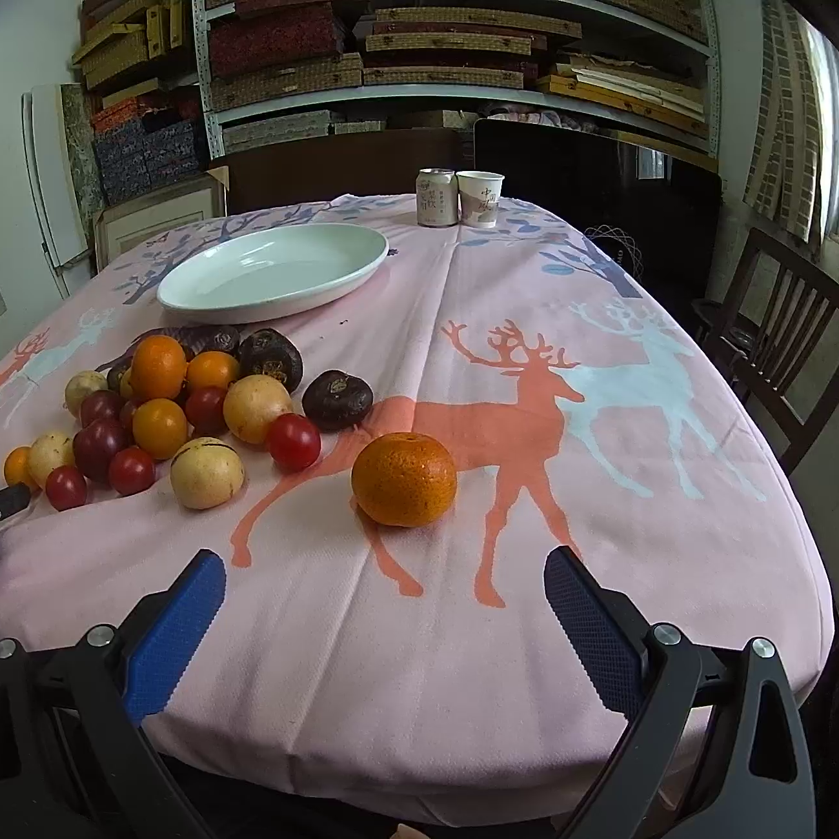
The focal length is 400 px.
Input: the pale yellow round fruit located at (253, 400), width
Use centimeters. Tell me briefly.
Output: Maybe 4.1 centimeters.
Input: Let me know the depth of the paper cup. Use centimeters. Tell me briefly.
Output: I'd estimate 48.1 centimeters.
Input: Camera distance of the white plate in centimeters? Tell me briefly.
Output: It's about 42.2 centimeters away.
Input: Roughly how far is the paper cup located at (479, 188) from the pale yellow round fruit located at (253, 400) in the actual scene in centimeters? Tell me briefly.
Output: I get 48.0 centimeters.
